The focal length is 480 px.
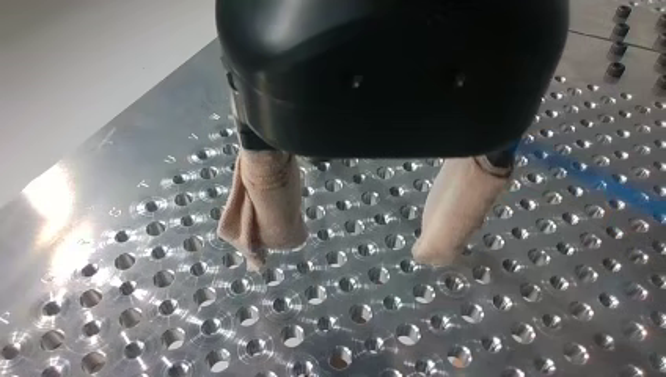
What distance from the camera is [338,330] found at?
0.612 ft

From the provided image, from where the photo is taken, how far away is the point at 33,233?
0.702 feet

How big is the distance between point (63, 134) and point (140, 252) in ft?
0.335

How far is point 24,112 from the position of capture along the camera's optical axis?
27.4 cm

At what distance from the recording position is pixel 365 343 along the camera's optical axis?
184 millimetres

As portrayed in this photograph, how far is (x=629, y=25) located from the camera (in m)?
0.356

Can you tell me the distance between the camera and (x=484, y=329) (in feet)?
0.618

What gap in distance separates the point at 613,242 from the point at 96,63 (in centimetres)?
31.7

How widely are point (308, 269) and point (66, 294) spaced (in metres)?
0.098

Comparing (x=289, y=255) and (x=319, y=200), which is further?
(x=319, y=200)

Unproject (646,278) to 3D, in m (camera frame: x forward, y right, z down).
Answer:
(0.206, 0.133, 0.033)

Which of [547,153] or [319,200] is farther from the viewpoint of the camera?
[547,153]

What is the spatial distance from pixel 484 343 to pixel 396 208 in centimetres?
7.4

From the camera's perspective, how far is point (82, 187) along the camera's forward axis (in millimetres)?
233

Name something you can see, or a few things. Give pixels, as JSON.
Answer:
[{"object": "cable", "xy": [585, 176]}]

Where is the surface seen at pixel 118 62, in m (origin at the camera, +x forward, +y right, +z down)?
(0.314, -0.144, -0.093)

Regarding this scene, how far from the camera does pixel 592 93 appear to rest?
29.7 cm

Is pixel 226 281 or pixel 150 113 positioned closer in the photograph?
pixel 226 281
